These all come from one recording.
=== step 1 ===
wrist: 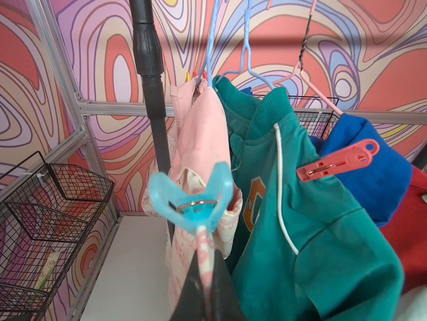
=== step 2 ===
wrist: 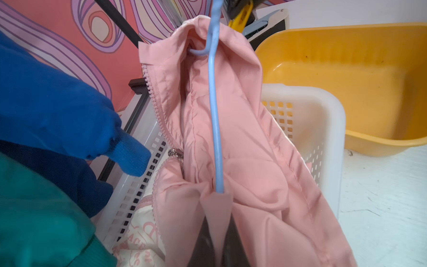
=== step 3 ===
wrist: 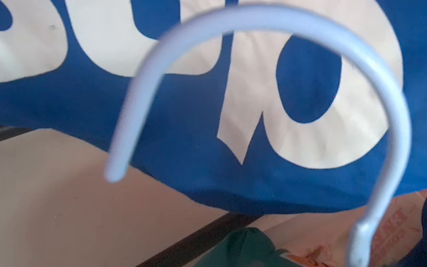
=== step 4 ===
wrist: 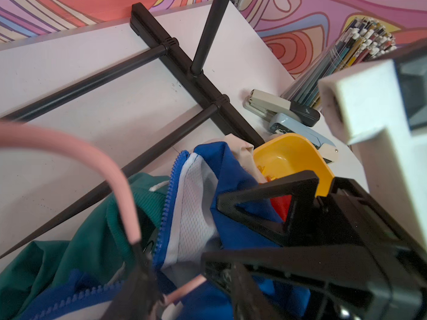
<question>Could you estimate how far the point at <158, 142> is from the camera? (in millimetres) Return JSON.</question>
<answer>{"result_mm": 330}</answer>
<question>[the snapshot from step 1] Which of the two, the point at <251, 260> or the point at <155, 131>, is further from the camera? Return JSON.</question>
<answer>{"result": "point at <155, 131>"}</answer>
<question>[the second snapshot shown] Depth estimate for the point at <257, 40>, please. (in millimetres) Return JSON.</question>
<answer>{"result_mm": 362}</answer>
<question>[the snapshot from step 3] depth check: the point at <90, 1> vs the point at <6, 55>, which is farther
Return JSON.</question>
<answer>{"result": "point at <6, 55>"}</answer>
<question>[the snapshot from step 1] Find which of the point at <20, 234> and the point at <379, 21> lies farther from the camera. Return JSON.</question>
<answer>{"result": "point at <379, 21>"}</answer>
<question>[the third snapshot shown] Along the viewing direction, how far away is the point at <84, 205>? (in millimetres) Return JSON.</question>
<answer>{"result_mm": 371}</answer>
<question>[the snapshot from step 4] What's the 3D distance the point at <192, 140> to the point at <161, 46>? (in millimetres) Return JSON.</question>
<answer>{"result_mm": 191}</answer>
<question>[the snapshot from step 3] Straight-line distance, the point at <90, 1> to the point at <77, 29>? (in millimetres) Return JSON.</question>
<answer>{"result_mm": 15}</answer>
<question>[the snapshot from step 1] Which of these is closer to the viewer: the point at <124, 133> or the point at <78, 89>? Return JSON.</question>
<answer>{"result": "point at <78, 89>"}</answer>
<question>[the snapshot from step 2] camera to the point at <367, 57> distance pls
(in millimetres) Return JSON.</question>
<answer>{"result_mm": 248}</answer>
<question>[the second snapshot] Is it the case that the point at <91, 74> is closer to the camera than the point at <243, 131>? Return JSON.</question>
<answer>{"result": false}</answer>
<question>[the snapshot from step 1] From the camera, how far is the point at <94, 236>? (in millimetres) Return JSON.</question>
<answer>{"result_mm": 656}</answer>
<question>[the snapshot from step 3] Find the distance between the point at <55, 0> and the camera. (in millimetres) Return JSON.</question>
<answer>{"result_mm": 155}</answer>
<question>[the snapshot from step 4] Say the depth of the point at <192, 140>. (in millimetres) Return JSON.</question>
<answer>{"result_mm": 382}</answer>
